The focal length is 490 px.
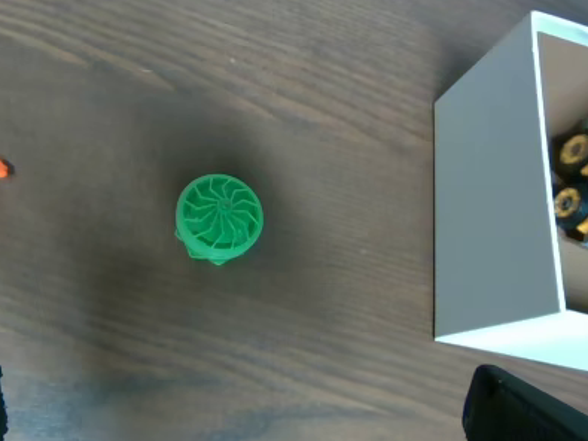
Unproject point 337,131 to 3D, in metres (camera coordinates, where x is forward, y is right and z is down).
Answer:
(0.358, 0.030, -0.064)

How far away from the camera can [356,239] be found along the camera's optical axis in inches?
13.14

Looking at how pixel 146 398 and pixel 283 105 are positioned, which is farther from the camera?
pixel 283 105

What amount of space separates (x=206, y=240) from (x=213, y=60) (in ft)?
0.483

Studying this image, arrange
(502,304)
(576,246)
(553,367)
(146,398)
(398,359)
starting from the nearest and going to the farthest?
1. (146,398)
2. (502,304)
3. (398,359)
4. (553,367)
5. (576,246)

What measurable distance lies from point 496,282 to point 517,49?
140 mm

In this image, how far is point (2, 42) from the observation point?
0.972 ft

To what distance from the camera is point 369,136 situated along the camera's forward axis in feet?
1.204

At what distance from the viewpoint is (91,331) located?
0.846ft

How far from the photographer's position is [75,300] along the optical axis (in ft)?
0.854

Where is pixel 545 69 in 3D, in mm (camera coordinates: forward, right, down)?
(340, 163, -99)

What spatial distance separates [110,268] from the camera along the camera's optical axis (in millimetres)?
273

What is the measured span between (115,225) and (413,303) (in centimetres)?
19.9

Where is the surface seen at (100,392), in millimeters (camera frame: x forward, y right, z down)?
(249, -105, 93)

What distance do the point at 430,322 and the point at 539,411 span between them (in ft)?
0.858

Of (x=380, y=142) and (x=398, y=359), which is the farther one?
(x=380, y=142)

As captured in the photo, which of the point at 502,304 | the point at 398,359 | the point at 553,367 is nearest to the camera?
the point at 502,304

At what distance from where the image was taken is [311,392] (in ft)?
0.948

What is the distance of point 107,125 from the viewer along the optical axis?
30.2 cm

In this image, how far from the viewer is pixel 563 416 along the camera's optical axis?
77 mm

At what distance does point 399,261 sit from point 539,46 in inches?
6.23

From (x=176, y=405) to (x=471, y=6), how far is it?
41.4 centimetres

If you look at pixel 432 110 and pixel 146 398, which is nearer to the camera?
pixel 146 398
